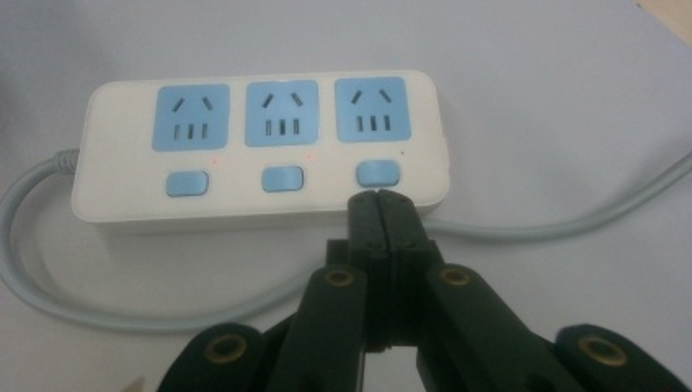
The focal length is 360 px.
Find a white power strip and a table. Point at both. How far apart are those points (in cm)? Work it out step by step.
White power strip: at (261, 154), depth ≈ 16.0 cm
Table: at (529, 66), depth ≈ 21.0 cm
Offset across the image ≈ 15.9 cm
Depth offset = 21.0 - 16.0 = 5.0 cm
Distance = sqrt(offset across the image^2 + depth offset^2) = sqrt(15.9^2 + 5.0^2) = 16.7 cm
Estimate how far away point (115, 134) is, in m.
0.161
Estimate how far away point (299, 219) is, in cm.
16.5
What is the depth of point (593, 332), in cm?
5.9
